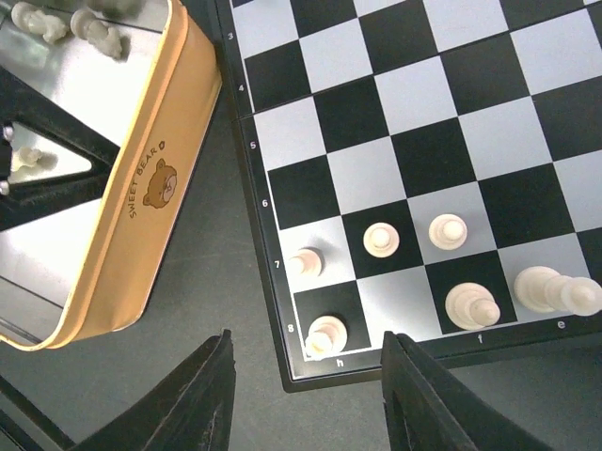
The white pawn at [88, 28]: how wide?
14 millimetres
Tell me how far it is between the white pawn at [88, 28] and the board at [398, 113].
182 millimetres
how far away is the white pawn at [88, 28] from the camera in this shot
210 millimetres
